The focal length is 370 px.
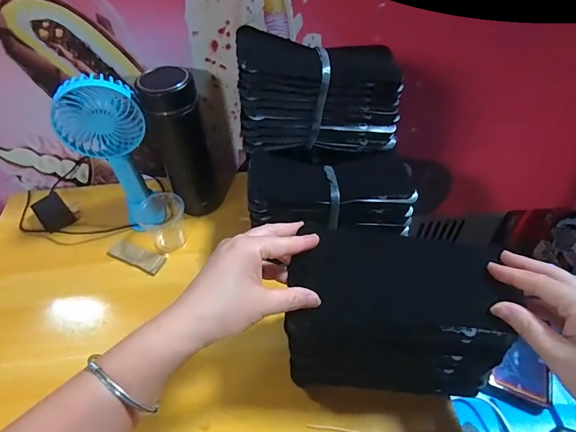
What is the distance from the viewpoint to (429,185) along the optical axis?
71.9 cm

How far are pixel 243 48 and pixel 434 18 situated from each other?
706 mm

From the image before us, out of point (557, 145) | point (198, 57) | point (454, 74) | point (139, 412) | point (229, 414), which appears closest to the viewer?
point (139, 412)

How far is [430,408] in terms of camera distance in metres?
0.38

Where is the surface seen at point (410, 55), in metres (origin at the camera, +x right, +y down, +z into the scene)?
(0.311, -0.405, 0.930)

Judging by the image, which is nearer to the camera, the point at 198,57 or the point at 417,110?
the point at 198,57

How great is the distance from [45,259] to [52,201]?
0.11m

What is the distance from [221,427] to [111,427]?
0.565 feet

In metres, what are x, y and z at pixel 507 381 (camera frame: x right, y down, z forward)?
(0.293, 0.221, 0.490)

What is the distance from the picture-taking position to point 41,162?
0.63m

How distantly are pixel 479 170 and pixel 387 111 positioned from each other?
414mm

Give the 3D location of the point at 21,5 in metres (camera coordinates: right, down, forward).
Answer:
(-0.345, -0.273, 0.476)

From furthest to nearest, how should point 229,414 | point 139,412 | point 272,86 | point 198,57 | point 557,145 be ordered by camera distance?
point 557,145 → point 198,57 → point 272,86 → point 229,414 → point 139,412

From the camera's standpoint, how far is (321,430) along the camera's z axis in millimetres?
376

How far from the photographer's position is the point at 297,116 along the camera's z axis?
48.1 centimetres

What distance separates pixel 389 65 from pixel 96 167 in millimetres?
514

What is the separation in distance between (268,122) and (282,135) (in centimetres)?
2.5

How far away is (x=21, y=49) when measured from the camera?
514 mm

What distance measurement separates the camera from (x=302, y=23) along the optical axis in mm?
507

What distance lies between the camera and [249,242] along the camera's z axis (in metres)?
0.28

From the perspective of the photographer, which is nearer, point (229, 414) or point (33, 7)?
point (229, 414)

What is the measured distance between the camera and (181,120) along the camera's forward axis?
0.48 meters

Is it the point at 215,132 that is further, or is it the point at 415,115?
the point at 415,115
